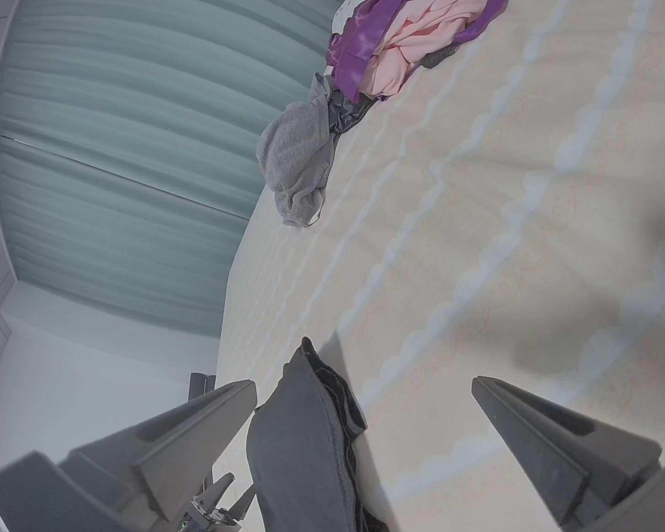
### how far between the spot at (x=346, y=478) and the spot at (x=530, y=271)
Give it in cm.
I get 19.6 cm.

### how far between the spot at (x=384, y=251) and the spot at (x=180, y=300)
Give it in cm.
I get 247.2 cm.

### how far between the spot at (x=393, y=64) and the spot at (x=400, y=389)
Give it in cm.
I get 36.7 cm.

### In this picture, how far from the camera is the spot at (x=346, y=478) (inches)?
Around 5.8 in.

